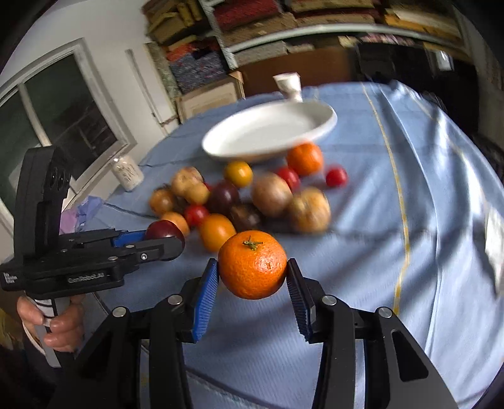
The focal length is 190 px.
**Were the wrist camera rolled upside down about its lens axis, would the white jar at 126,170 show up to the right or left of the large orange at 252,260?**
Right

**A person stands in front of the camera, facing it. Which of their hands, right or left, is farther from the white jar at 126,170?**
Left

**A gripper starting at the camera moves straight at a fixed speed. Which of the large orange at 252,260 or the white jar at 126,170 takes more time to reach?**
The white jar

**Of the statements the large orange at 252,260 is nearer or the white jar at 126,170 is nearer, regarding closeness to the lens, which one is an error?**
The white jar is nearer

